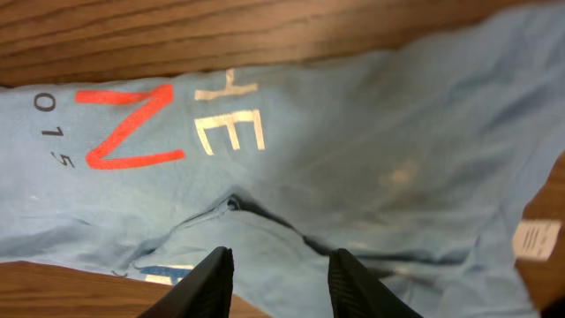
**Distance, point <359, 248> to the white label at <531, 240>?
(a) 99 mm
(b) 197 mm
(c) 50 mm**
(a) 99 mm

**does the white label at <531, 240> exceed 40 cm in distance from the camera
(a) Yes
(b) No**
(b) No

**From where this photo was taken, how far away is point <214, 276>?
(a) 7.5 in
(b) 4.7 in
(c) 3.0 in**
(c) 3.0 in

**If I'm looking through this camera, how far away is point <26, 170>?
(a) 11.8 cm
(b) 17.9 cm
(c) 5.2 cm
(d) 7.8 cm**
(b) 17.9 cm

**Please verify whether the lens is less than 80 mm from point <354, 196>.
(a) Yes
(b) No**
(b) No

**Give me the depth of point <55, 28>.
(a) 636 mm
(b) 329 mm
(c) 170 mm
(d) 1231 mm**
(c) 170 mm

